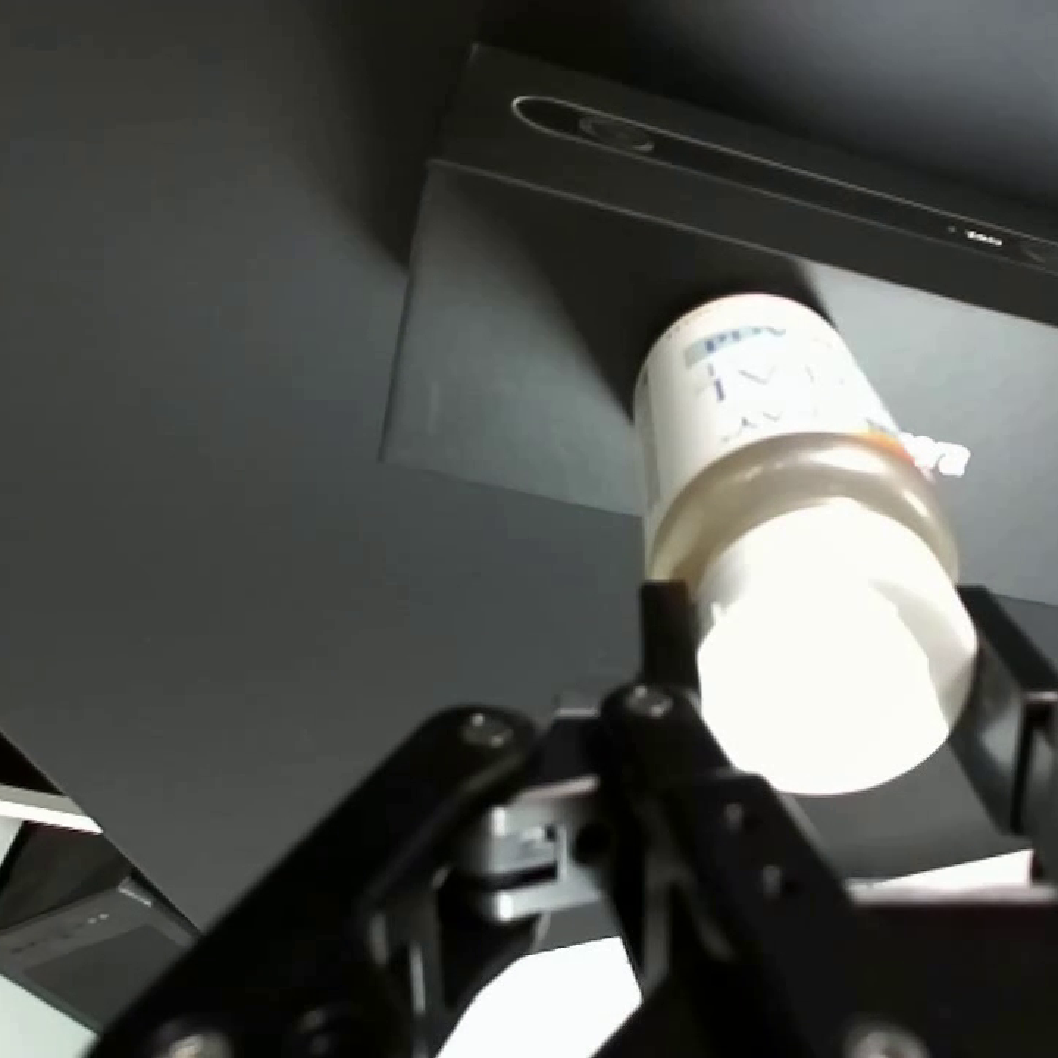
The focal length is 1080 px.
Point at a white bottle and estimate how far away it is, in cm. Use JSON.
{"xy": [794, 523], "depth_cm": 15.7}
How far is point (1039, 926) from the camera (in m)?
0.093
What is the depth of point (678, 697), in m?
0.127
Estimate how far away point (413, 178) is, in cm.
31.9
